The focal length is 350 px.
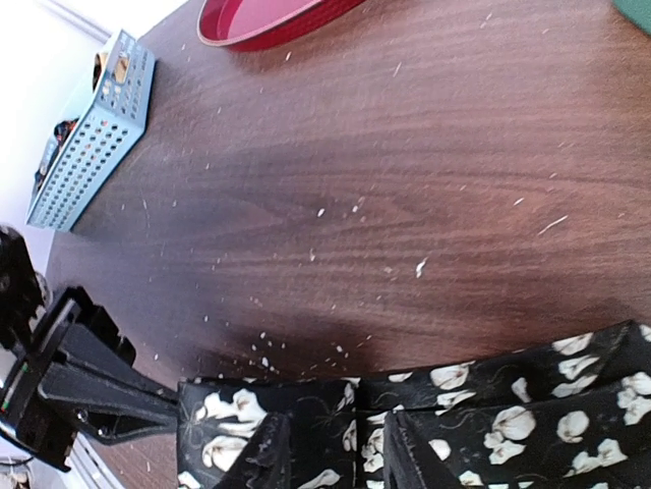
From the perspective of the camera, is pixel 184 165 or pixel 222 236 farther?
pixel 184 165

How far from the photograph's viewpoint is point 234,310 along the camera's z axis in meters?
0.211

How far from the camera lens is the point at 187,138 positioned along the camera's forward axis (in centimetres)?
30.4

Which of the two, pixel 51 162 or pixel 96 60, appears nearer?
pixel 96 60

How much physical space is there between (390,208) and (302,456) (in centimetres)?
12.0

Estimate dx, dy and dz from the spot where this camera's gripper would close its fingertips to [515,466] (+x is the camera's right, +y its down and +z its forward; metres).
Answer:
(0.067, 0.028, 0.005)

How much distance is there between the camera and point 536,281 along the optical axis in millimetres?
126

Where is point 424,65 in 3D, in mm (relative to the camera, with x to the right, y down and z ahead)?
(56, -105, 183)

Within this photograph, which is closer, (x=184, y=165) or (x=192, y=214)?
(x=192, y=214)

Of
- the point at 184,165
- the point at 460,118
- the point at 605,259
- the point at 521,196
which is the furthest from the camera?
the point at 184,165

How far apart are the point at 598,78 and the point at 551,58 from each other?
0.028 meters

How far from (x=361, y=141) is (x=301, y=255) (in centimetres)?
7.4

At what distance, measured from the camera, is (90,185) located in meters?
0.401

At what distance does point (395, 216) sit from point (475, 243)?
0.141ft

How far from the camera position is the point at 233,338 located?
205 millimetres

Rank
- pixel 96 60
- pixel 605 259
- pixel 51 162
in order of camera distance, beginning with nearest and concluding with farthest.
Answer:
pixel 605 259 < pixel 96 60 < pixel 51 162

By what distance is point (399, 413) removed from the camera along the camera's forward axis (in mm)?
87

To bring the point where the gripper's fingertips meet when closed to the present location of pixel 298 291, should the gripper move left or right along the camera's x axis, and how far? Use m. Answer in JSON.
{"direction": "left", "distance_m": 0.019}

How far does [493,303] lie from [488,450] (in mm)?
61

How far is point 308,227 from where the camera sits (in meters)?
0.196

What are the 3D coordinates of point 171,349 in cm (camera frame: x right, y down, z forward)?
(-12.1, 8.2, 23.7)

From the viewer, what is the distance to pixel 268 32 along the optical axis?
0.789 ft

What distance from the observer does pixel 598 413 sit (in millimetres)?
86

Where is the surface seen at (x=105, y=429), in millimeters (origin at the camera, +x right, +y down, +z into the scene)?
(-123, 102, 142)

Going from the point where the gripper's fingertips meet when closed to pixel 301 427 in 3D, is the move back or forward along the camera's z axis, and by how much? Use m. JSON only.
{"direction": "forward", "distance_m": 0.020}

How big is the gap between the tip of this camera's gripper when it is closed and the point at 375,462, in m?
0.062

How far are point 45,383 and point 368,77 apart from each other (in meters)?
0.250
